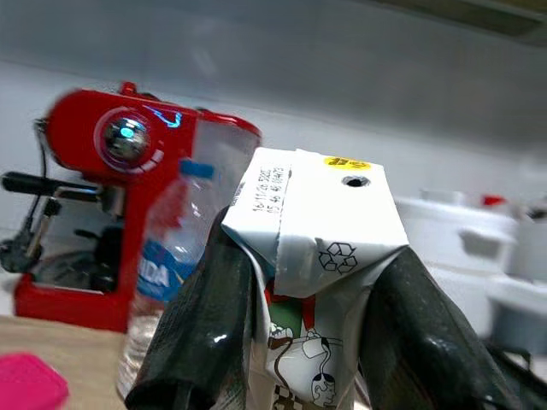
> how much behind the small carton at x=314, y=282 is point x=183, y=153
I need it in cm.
about 33.5 cm
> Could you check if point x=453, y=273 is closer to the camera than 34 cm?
no
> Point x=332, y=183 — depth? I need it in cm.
about 8.2 cm
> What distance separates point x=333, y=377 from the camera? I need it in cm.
about 7.5 cm
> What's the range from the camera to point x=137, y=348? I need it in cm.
about 28.9 cm
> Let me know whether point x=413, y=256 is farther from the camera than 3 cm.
yes
